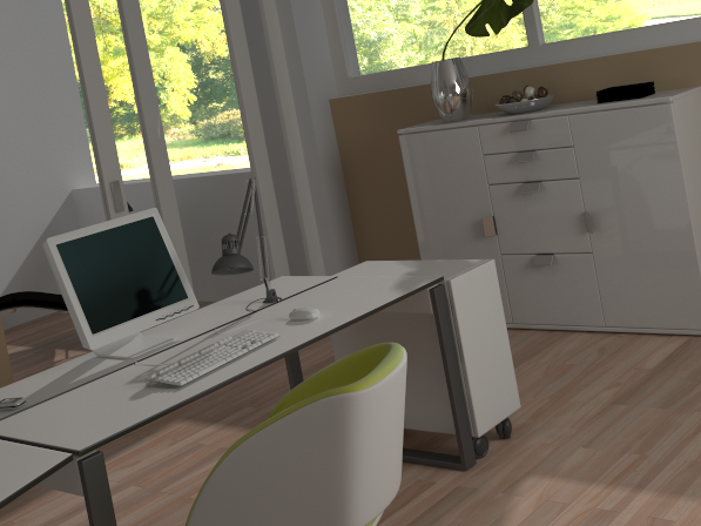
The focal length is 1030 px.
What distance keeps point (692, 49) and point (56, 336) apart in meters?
4.61

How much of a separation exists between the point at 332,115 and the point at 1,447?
3963 millimetres

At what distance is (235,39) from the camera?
229 inches

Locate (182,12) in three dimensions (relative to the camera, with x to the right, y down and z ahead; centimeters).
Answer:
(-92, -137, 553)

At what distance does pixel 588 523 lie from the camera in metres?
3.33

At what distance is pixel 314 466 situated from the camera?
2382mm

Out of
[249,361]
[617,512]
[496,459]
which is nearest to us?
[249,361]

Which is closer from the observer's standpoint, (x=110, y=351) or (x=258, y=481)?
(x=258, y=481)

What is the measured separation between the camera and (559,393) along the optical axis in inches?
175

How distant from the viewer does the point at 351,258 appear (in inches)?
255

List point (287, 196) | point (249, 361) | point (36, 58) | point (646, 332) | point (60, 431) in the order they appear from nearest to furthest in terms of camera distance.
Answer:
point (60, 431) < point (249, 361) < point (646, 332) < point (287, 196) < point (36, 58)

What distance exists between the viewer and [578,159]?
196 inches

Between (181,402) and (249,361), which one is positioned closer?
(181,402)

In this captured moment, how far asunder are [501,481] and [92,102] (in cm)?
272

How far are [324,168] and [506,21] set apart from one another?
162 cm

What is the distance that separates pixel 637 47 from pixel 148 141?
2.53 meters

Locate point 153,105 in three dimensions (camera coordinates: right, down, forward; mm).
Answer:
(-1046, -831, 5380)

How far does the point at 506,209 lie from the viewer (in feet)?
17.4

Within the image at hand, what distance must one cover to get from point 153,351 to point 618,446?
65.9 inches

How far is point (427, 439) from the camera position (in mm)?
4209

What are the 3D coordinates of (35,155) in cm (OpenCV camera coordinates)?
(-247, -83, 797)

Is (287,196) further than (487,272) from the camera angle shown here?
Yes

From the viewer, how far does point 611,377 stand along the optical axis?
179 inches
